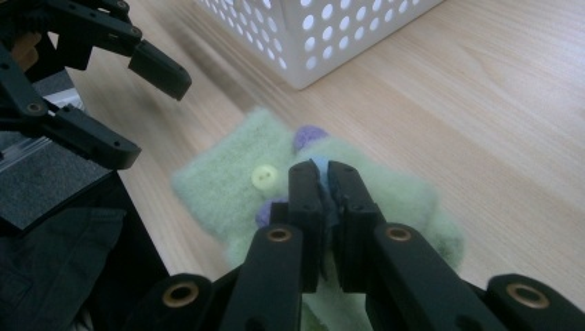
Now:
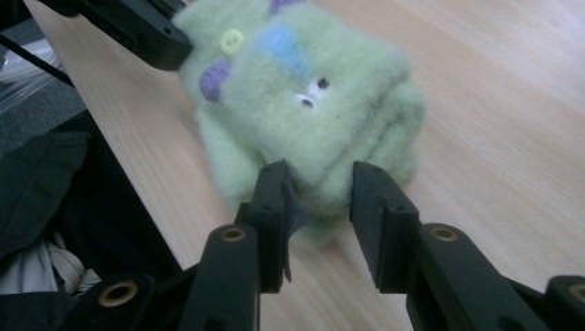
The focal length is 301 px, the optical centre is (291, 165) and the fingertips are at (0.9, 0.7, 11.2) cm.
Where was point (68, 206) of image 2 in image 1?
[100, 288]
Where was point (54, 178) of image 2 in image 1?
[89, 257]
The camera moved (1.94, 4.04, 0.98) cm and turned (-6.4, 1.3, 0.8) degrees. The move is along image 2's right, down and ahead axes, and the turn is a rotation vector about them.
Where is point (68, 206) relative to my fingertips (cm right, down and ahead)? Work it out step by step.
Match in image 1: (100, 288)
Lens distortion: small
Without the rotation = (100, 288) rotated by (6.4, -1.3, -0.8) degrees = (99, 254)
Disparity in y = 254 - 206 = 48 px
Pixels from centre = 254 - 165 = 89 px
Depth = (focal length · move down - pixels from centre · move ahead) / disparity = (301 · 4.04 - 89 · 0.98) / 48 = (1216.04 - 87.22) / 48 = 1128.82 / 48 = 23.5 cm
Right of the camera ≈ -17.7 cm
Down from the camera ≈ 3.2 cm
From the fingertips = (right, down, depth) - fingertips = (-17.7, 3.2, 23.5) - (0.9, 0.7, 11.2) = (-18.6, 2.5, 12.3) cm
Would the fingertips close on that exact spot? no
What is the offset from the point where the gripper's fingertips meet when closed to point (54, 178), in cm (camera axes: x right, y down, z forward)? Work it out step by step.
Match in image 1: (89, 257)
Lens distortion: small
Without the rotation = (89, 257) rotated by (6.4, -1.3, -0.8) degrees = (86, 225)
Disparity in y = 225 - 178 = 47 px
Pixels from centre = 225 - 165 = 60 px
Depth = (focal length · move down - pixels from centre · move ahead) / disparity = (301 · 4.04 - 60 · 0.98) / 47 = (1216.04 - 58.8) / 47 = 1157.24 / 47 = 24.6 cm
Right of the camera ≈ -19.6 cm
Down from the camera ≈ 1.1 cm
From the fingertips = (right, down, depth) - fingertips = (-19.6, 1.1, 24.6) - (0.9, 0.7, 11.2) = (-20.5, 0.4, 13.4) cm
Would the fingertips close on that exact spot? no
